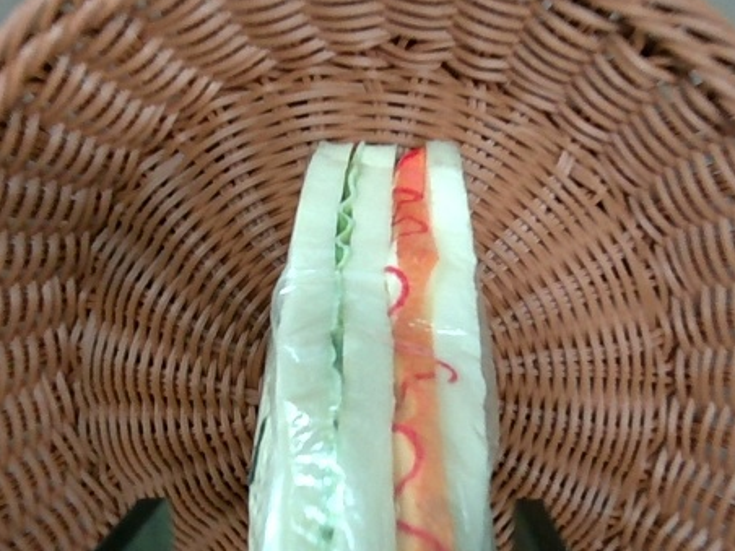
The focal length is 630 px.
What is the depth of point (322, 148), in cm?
20.1
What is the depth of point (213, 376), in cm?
22.8
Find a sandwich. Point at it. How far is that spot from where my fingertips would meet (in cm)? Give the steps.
Where the fingertips would meet: pixel (346, 514), depth ≈ 16.3 cm
Sandwich: pixel (374, 451), depth ≈ 13.7 cm
Ahead = object depth - fingertip depth = 13.7 - 16.3 = -2.6 cm
Right of the fingertips ≈ 0.8 cm
Down from the fingertips ≈ -2.2 cm
Straight-line distance = √(ahead² + right² + down²) = √((-2.6)² + 0.8² + (-2.2)²) = 3.5 cm
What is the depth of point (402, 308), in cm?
16.0
